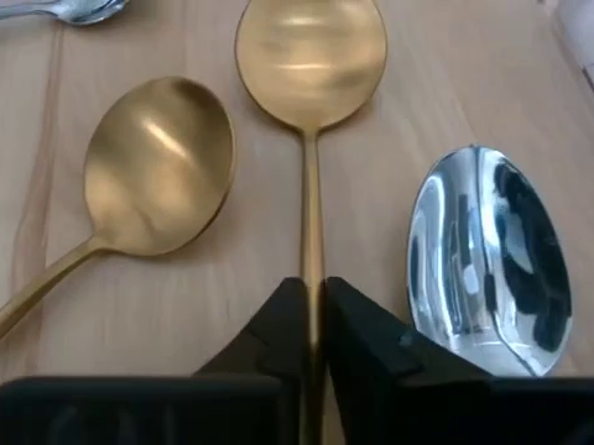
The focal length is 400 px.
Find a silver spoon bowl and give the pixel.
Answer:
[488, 258]

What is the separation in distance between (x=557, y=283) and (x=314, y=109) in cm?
8.1

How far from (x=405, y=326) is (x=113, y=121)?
94 millimetres

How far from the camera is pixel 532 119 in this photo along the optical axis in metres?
0.127

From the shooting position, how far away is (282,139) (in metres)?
0.127

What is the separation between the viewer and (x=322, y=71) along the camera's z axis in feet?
0.427

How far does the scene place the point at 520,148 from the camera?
4.86 inches

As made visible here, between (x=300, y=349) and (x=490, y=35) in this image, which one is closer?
(x=300, y=349)

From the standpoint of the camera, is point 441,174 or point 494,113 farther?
point 494,113

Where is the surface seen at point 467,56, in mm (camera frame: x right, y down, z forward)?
(57, -56, 136)

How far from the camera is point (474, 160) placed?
104 mm

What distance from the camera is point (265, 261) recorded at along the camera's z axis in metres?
0.111

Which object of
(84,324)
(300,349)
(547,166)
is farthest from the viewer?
(547,166)

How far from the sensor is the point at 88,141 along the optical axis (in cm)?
12.2

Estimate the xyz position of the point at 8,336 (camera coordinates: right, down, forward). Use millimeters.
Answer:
(-74, 29, 98)

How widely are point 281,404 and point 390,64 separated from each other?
12.6 centimetres

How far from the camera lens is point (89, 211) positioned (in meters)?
0.112
